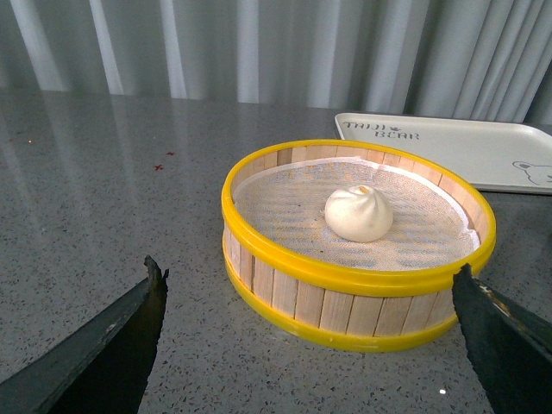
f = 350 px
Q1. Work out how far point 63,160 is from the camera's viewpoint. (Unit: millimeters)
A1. 460

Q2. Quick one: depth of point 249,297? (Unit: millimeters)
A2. 256

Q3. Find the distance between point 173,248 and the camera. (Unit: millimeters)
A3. 314

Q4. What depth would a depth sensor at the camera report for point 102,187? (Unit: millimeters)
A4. 404

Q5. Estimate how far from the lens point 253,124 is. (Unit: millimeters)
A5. 623

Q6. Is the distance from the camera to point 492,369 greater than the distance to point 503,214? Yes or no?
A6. no

